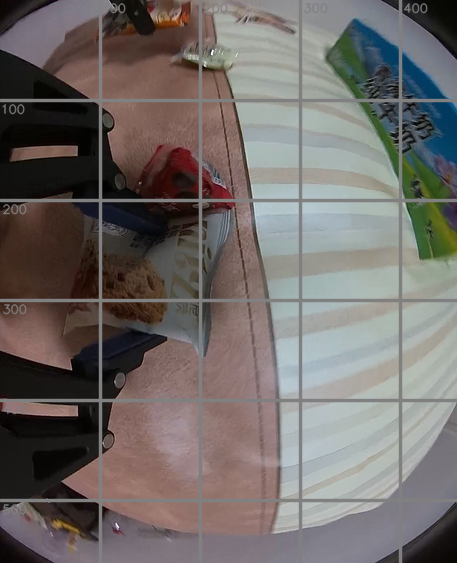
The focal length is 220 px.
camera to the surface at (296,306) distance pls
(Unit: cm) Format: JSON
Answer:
{"value_cm": 13.9}
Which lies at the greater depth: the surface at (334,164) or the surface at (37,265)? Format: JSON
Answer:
{"value": "surface at (334,164)"}
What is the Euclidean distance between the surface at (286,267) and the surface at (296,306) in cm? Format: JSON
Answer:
{"value_cm": 2.7}
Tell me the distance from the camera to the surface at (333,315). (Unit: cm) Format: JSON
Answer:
{"value_cm": 14.0}
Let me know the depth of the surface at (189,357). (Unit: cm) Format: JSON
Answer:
{"value_cm": 13.2}
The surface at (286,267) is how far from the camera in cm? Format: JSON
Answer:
{"value_cm": 14.1}
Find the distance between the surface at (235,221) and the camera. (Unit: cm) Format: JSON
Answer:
{"value_cm": 14.1}
